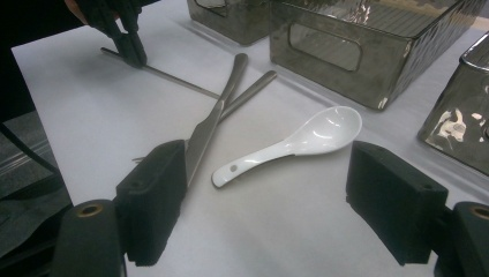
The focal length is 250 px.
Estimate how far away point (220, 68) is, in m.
0.320
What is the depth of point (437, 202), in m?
0.066
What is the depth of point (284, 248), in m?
0.169
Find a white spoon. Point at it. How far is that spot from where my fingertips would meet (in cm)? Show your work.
Where the fingertips would meet: at (263, 153), depth ≈ 11.2 cm
White spoon: at (328, 132), depth ≈ 22.3 cm
Forward = object depth - fingertip depth = 22.3 - 11.2 = 11.1 cm
Right of the fingertips ≈ 6.6 cm
Down from the fingertips ≈ -1.2 cm
Distance = sqrt(forward^2 + right^2 + down^2) = sqrt(11.1^2 + 6.6^2 + (-1.2)^2) = 13.0 cm
